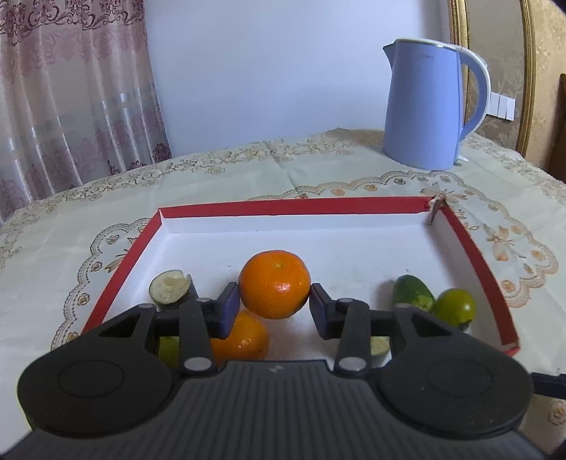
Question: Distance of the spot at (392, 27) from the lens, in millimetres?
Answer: 693 millimetres.

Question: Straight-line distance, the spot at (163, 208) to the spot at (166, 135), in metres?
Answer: 1.014 metres.

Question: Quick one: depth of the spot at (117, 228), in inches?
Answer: 12.4 inches.

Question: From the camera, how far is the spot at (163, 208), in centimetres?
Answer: 27.7 centimetres.

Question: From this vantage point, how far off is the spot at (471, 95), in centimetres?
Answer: 65.6 centimetres.

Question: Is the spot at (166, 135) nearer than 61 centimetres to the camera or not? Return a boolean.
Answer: False

